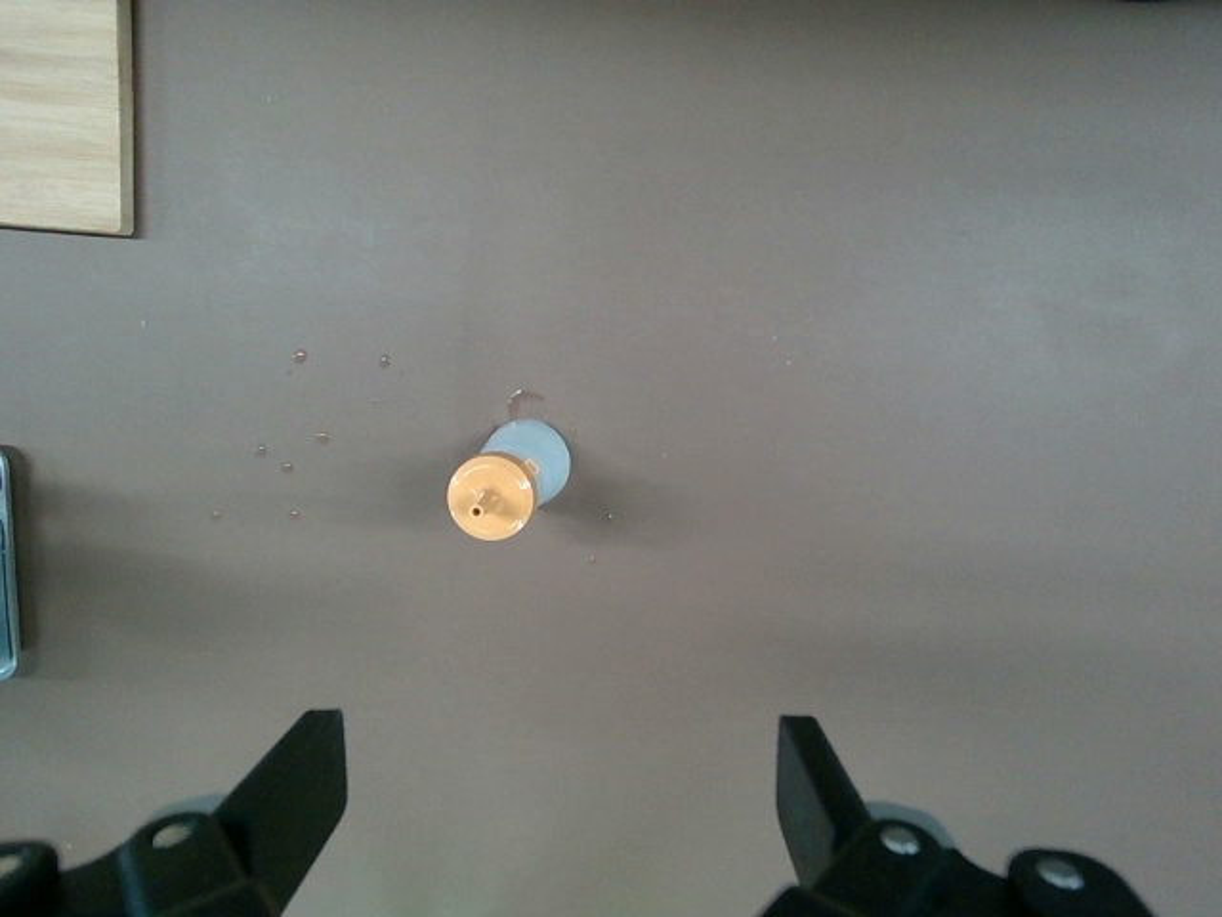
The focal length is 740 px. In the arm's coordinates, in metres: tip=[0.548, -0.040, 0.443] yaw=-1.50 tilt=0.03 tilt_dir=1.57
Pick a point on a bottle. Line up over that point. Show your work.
Bottle: pixel (501, 490)
Going straight down, the gripper lands at: (615, 472)
Error right in the picture ≈ -0.065 m
Error up in the picture ≈ 0.011 m, after correcting for the viewing angle (in raw pixels, the point is below the landing spot)
Picture right, in the arm's axes = (cos(yaw), sin(yaw)) = (cos(-1.50), sin(-1.50)) = (0.071, -0.997)
Picture up, in the arm's axes = (-sin(yaw), cos(yaw)) = (0.997, 0.071)
Move = error right × picture right + error up × picture up = -0.065 × (0.071, -0.997) + 0.011 × (0.997, 0.071) = (0.006, 0.066) m
New position = tip + move = (0.548, -0.040) + (0.006, 0.066) = (0.554, 0.026) m
Distance to move = √(0.006² + 0.066²) = 0.066 m
Lined up to begin with (within 0.02 m)? 0.066 ≥ 0.02, so no
